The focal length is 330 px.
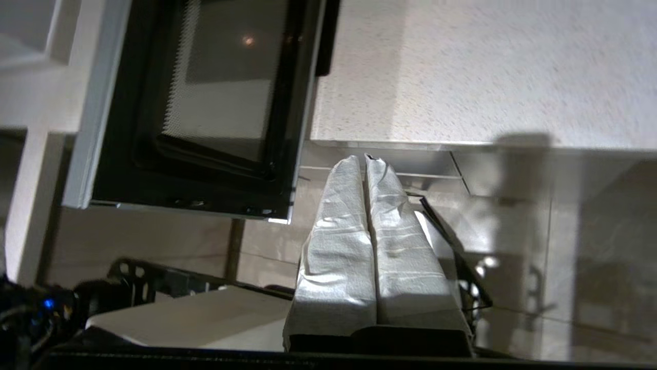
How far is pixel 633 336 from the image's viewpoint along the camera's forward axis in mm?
970

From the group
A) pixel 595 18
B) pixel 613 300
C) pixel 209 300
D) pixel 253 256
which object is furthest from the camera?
pixel 253 256

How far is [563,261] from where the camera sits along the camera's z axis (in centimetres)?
104.6

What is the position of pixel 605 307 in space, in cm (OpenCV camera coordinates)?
(84.4, 36.5, 99.7)

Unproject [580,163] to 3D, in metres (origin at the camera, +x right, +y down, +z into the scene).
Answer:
(0.294, -0.028, 0.383)

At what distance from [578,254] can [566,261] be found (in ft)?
0.135

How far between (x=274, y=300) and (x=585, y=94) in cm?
48.4

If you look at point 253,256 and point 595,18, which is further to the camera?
point 253,256

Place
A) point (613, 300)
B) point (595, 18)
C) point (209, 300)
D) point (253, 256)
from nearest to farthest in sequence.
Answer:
point (595, 18), point (209, 300), point (613, 300), point (253, 256)

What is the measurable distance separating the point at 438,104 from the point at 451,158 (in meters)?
0.091

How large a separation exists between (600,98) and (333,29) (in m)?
0.342

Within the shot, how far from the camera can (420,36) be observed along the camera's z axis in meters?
0.424

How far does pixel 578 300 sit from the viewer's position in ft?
3.371

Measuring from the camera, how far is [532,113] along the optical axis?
0.355m

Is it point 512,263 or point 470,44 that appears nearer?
point 470,44

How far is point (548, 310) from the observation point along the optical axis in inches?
41.84

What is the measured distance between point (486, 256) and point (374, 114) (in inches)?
36.20

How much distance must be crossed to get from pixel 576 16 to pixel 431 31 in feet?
0.495

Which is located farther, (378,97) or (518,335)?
(518,335)

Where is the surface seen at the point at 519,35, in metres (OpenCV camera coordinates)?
(0.214, -0.172, 0.368)

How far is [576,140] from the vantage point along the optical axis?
1.095 feet

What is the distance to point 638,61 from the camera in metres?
0.316

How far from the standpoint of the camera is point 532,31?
0.362 m
